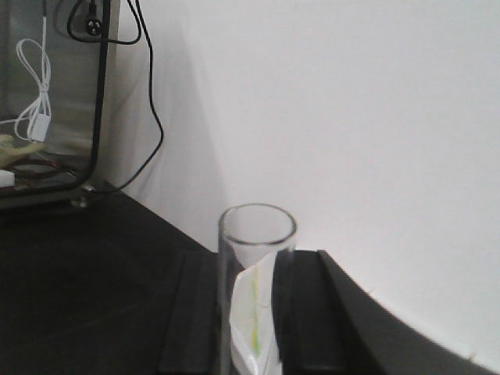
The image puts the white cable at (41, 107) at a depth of 87.8 centimetres.
